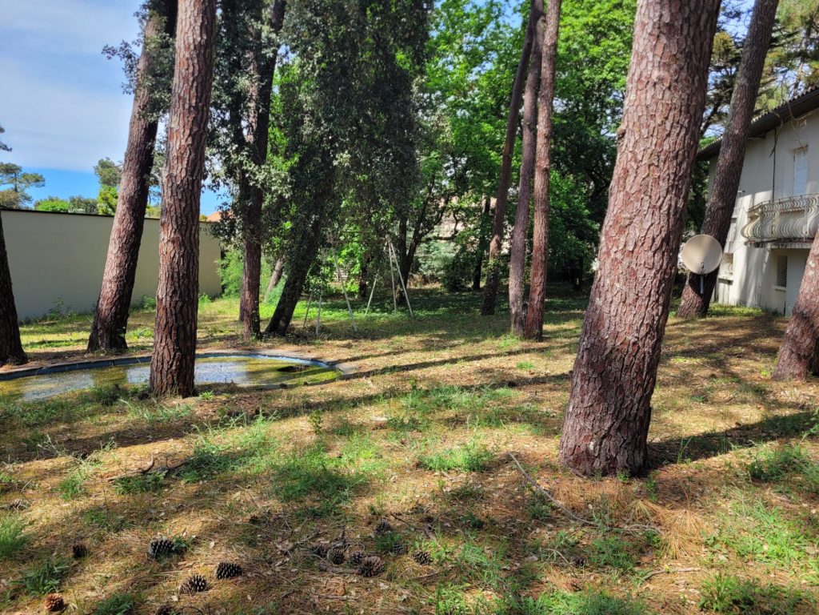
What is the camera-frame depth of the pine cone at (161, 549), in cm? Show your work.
Edges: (147, 548), (175, 548)
Actual size across the line of sight: about 14.2 cm
Size in pixels = 175 - 147 = 28 px
Focal length: about 610 px
Depth = focal length * actual size / size in pixels = 610 * 14.2 / 28 = 309.4 cm
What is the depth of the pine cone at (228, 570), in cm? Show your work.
Edges: (215, 572), (242, 569)
Actual size across the line of sight: about 13.3 cm
Size in pixels = sqrt((242 - 215)^2 + (572 - 569)^2) = 27 px
Depth = focal length * actual size / size in pixels = 610 * 13.3 / 27 = 300.5 cm
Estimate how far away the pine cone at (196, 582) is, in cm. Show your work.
Edges: (179, 588), (208, 582)
Actual size across the line of sight: about 13.4 cm
Size in pixels = sqrt((208 - 179)^2 + (588 - 582)^2) = 30 px
Depth = focal length * actual size / size in pixels = 610 * 13.4 / 30 = 272.5 cm
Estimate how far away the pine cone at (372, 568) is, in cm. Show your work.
Edges: (358, 567), (384, 567)
Actual size across the line of sight: about 12.5 cm
Size in pixels = 384 - 358 = 26 px
Depth = focal length * actual size / size in pixels = 610 * 12.5 / 26 = 293.3 cm
